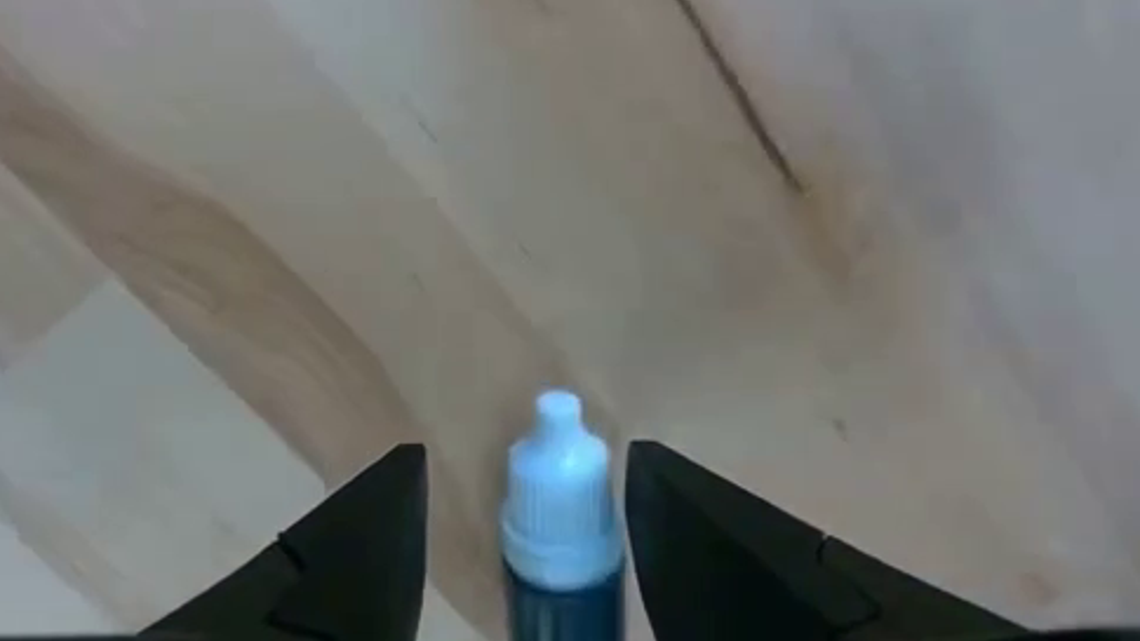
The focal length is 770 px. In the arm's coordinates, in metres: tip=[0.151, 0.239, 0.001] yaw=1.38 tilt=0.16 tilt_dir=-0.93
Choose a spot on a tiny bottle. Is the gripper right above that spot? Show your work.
Tiny bottle: at (562, 567)
Where the gripper would land: (546, 482)
Error right in the image ≈ 0.003 m
Error up in the image ≈ -0.011 m
Image right, in the arm's axes = (cos(yaw), sin(yaw)) = (cos(1.38), sin(1.38)) = (0.190, 0.982)
Image up, in the arm's axes = (-sin(yaw), cos(yaw)) = (-0.982, 0.190)
Move = error right × image right + error up × image up = 0.003 × (0.190, 0.982) + (-0.011) × (-0.982, 0.190) = (0.011, 0.001) m
New position = tip + move = (0.151, 0.239) + (0.011, 0.001) = (0.162, 0.240) m
Distance to move = √(0.011² + 0.001²) = 0.011 m
Lined up (within 0.02 m)? 0.011 < 0.02, so yes
